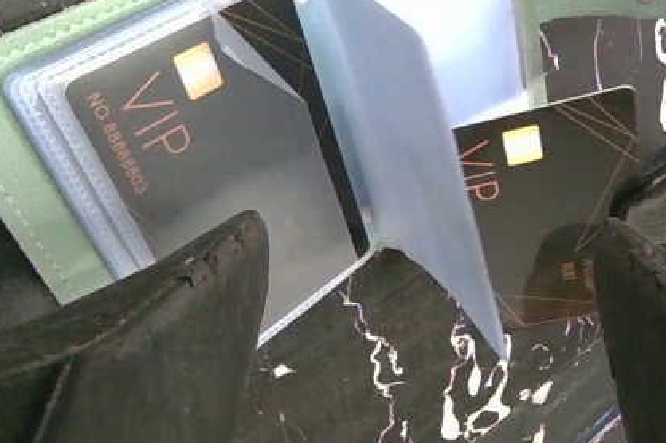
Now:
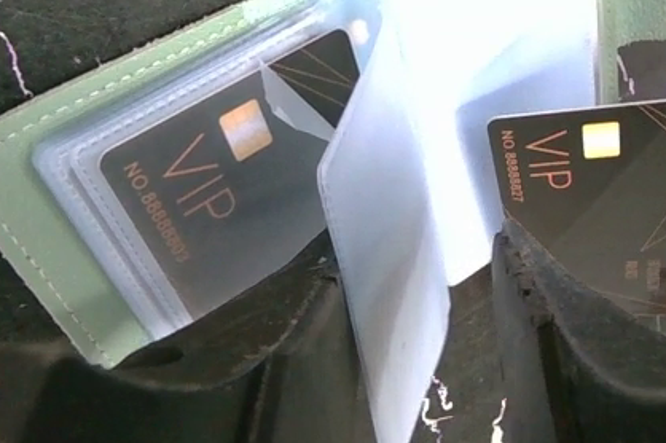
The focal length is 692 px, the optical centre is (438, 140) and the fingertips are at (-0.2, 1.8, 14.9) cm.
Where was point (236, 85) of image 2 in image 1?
[189, 27]
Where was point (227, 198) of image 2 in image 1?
[181, 134]
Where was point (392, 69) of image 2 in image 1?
[332, 20]
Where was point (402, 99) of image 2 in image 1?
[343, 48]
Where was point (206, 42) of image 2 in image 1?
out of view
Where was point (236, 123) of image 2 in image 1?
[189, 63]
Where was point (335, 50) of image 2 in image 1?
[278, 2]
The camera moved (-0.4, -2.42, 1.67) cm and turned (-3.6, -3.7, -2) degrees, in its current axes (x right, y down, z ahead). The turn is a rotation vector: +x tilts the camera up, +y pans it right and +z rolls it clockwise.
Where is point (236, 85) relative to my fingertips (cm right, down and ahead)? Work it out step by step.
Same point in image 1: (189, 27)
Lens distortion: small
Corrected for the turn = (189, 27) rotated by (3.6, 3.7, 2) degrees = (240, -23)
Disparity in y = -23 - 85 = -108 px
Pixels from centre = -23 - 140 = -163 px
Depth = (focal length * move down - pixels from centre * move ahead) / disparity = (692 * (-2.42) - (-163) * 1.67) / (-108) = (-1674.64 - (-272.21)) / (-108) = -1402.43 / (-108) = 13.0 cm
Right of the camera = (x - centre x) * depth / focal length = (236 - 438) * 13.0 / 692 = -3.8 cm
Down from the camera = (y - centre y) * depth / focal length = (85 - 140) * 13.0 / 692 = -1.0 cm
Offset = (right, down, depth) - fingertips = (-3.8, -1.0, 13.0) - (-0.2, 1.8, 14.9) = (-3.6, -2.8, -1.9) cm
If I closed now, would that point be between the fingertips? no
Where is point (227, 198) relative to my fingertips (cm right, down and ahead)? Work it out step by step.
Same point in image 1: (181, 134)
Lens distortion: small
Corrected for the turn = (181, 134) rotated by (3.6, 3.7, 2) degrees = (231, 83)
Disparity in y = 83 - 198 = -115 px
Pixels from centre = 83 - 140 = -57 px
Depth = (focal length * move down - pixels from centre * move ahead) / disparity = (692 * (-2.42) - (-57) * 1.67) / (-115) = (-1674.64 - (-95.19)) / (-115) = -1579.45 / (-115) = 13.7 cm
Right of the camera = (x - centre x) * depth / focal length = (227 - 438) * 13.7 / 692 = -4.2 cm
Down from the camera = (y - centre y) * depth / focal length = (198 - 140) * 13.7 / 692 = 1.1 cm
Offset = (right, down, depth) - fingertips = (-4.2, 1.1, 13.7) - (-0.2, 1.8, 14.9) = (-4.0, -0.7, -1.2) cm
If I closed now, would that point be between the fingertips? maybe
